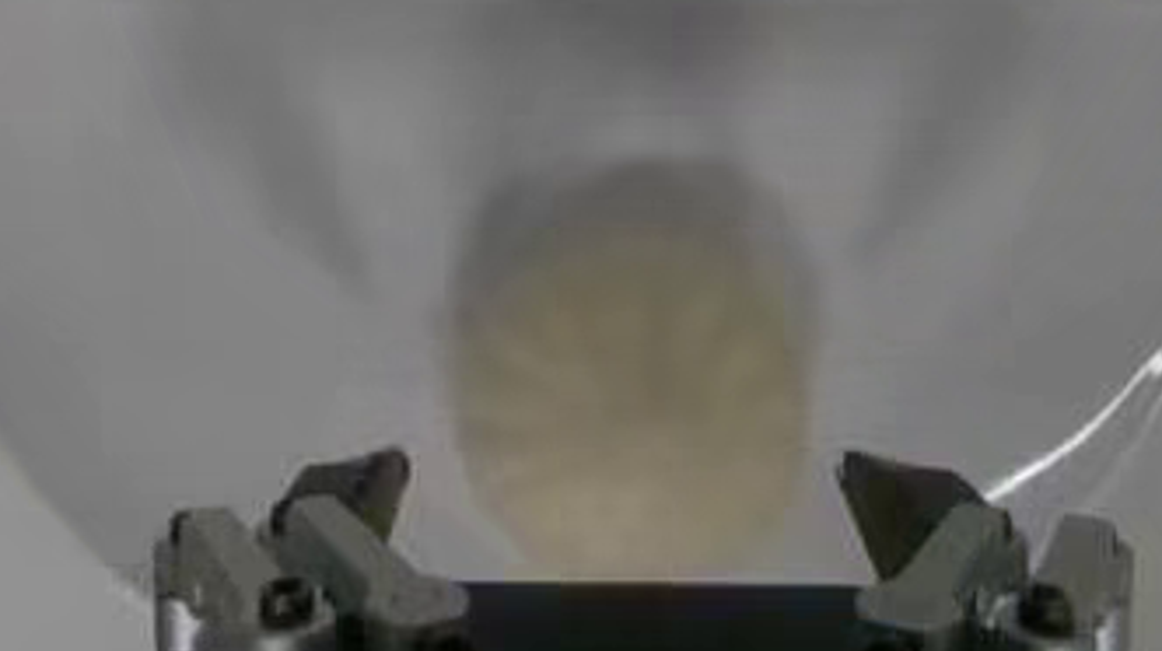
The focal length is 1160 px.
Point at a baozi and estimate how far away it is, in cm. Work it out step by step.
Location: (631, 390)
Edges: (453, 374), (803, 374)
Apparent size = 803 - 453 = 350 px
True size ≈ 8.5 cm
Depth = focal length * true size / apparent size = 1160 * 8.5 / 350 = 28.2 cm
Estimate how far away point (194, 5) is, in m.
0.253
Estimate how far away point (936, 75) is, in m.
0.288
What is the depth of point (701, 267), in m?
0.279
